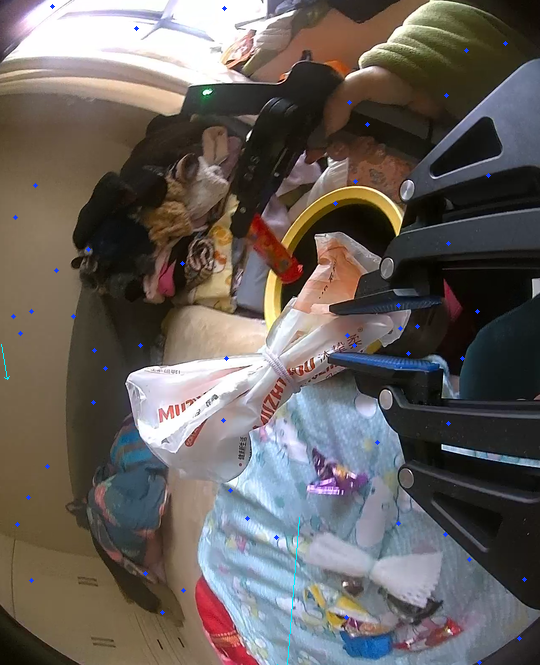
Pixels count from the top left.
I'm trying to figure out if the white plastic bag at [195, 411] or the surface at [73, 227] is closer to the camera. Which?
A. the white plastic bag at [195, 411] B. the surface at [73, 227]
A

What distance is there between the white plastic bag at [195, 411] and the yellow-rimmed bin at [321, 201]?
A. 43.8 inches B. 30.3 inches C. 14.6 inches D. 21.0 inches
C

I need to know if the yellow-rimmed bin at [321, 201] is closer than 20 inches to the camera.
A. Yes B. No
A

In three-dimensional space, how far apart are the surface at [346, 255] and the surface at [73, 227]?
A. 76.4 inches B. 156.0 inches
A

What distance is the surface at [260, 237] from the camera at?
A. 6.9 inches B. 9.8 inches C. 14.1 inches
B

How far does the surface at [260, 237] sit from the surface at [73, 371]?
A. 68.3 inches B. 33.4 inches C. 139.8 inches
A

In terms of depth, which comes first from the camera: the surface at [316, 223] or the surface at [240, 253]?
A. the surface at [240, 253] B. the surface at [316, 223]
B

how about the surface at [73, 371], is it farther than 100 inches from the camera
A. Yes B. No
B

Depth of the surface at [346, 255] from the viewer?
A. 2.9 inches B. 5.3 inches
B

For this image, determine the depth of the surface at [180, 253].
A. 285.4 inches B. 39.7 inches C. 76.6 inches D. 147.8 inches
B

